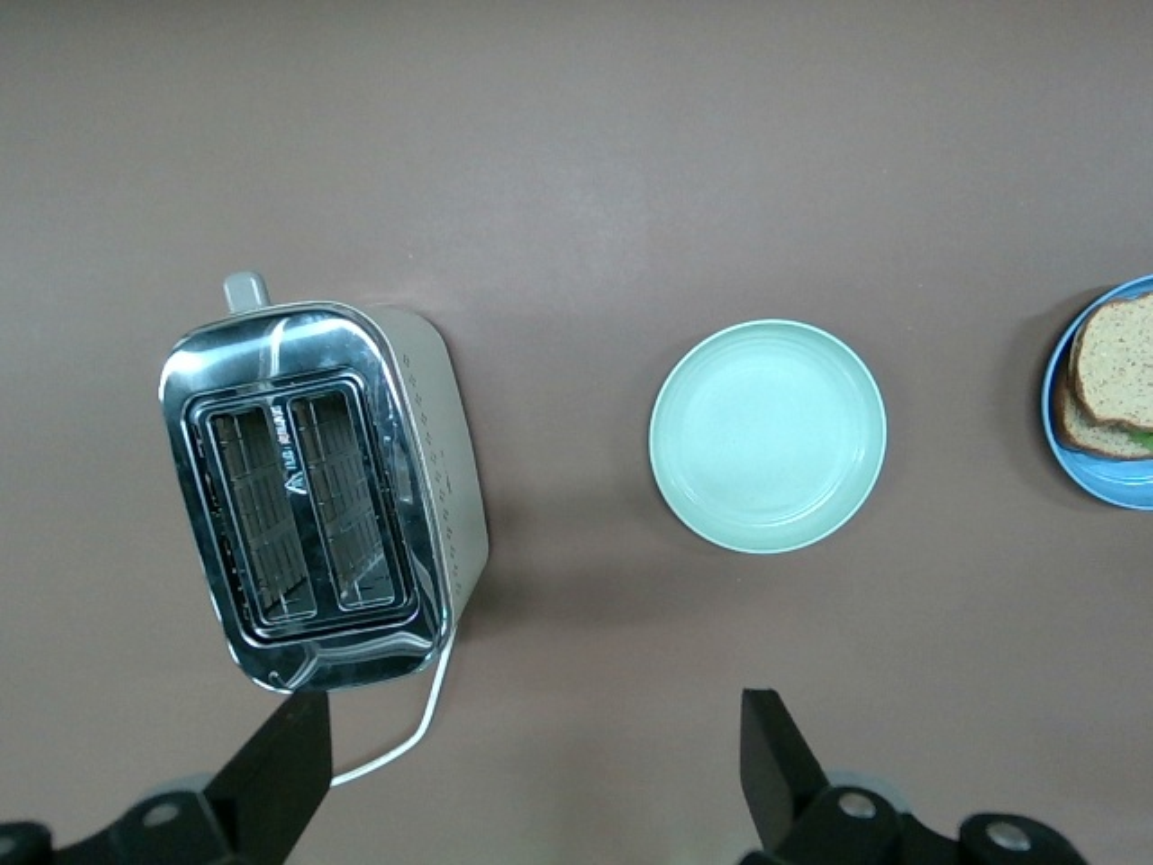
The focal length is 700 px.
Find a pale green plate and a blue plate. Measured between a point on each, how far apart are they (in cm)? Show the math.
Pale green plate: at (768, 435), depth ≈ 60.0 cm
Blue plate: at (1103, 483), depth ≈ 59.6 cm
Difference across the image ≈ 29.2 cm
Depth difference = 60.0 − 59.6 = 0.4 cm
Straight-line distance = √(difference across the image² + depth difference²) = √(29.2² + 0.4²) = 29.2 cm
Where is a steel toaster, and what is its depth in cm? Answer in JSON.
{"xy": [325, 496], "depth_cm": 44.2}
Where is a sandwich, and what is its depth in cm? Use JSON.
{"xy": [1112, 375], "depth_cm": 56.1}
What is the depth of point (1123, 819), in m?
0.658
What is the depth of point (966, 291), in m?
0.583
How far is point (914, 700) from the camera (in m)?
0.643
